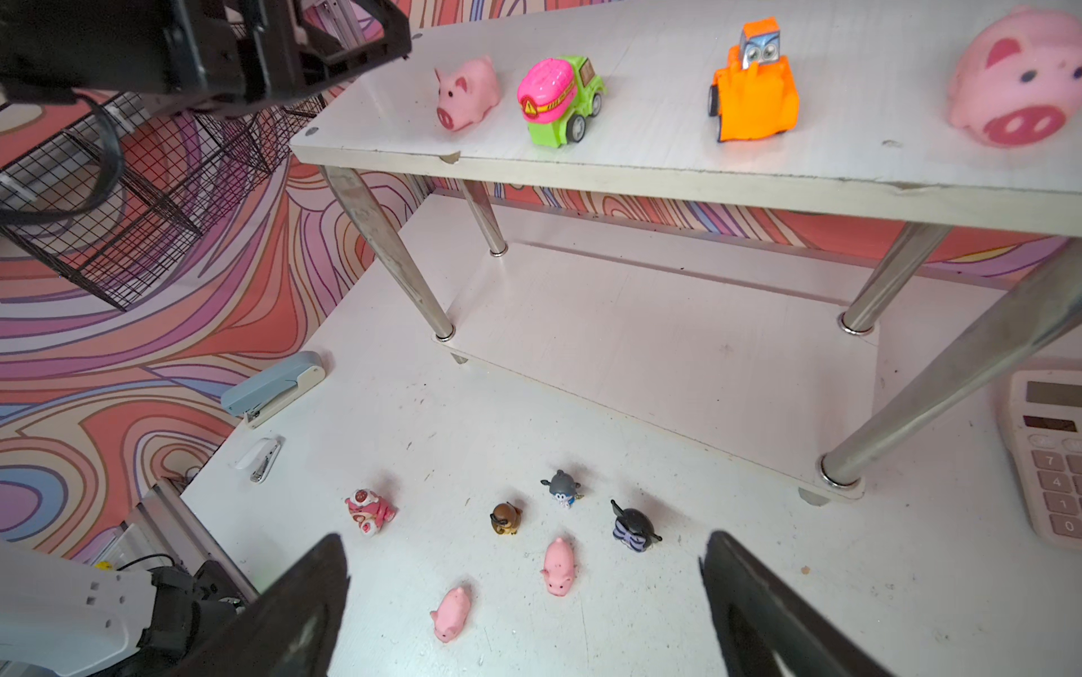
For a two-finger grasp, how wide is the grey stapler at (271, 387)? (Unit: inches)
2.6 inches
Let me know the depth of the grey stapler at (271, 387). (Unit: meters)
0.616 meters
